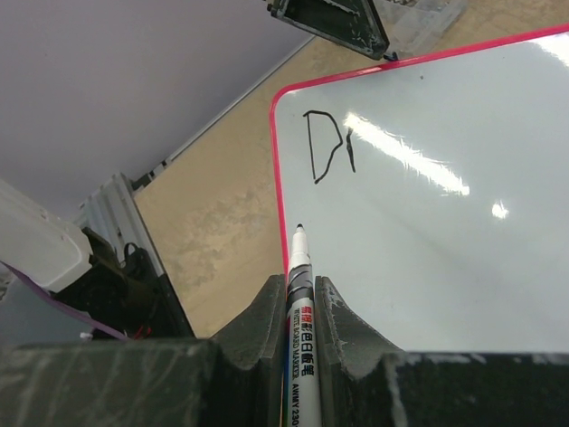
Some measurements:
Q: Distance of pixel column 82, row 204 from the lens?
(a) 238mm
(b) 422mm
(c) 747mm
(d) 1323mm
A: c
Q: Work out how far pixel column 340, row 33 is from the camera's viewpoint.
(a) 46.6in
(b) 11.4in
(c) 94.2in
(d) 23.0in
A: b
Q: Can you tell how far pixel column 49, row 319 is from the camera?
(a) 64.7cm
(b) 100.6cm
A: a
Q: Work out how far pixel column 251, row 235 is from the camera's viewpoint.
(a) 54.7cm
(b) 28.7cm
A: a
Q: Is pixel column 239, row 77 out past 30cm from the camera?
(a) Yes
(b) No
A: a
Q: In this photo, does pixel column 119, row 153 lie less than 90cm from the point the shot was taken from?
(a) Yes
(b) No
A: a
